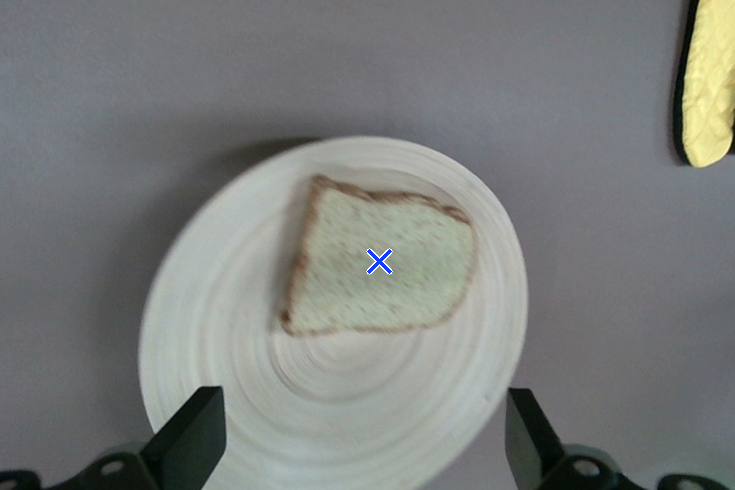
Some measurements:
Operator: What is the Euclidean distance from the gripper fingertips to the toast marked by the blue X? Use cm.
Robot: The fingertips are 19.4 cm from the toast marked by the blue X.
